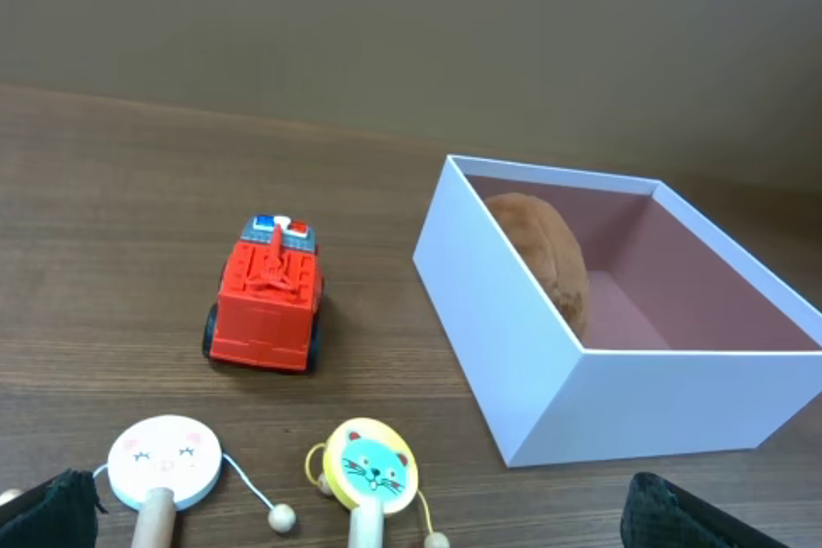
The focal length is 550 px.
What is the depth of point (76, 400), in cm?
27.7
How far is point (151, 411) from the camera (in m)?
0.281
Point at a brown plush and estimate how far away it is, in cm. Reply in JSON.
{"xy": [533, 225], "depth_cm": 34.7}
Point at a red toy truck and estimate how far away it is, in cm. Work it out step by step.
Pixel: (263, 330)
Endpoints: (257, 366), (280, 218)
Apparent size = √((280 − 257)² + (366 − 218)²) = 150 px
Physical size ≈ 8.2 cm
Distance from the camera = focal length × physical size / apparent size = 550 × 8.2 / 150 = 30.1 cm
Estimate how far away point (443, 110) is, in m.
0.627
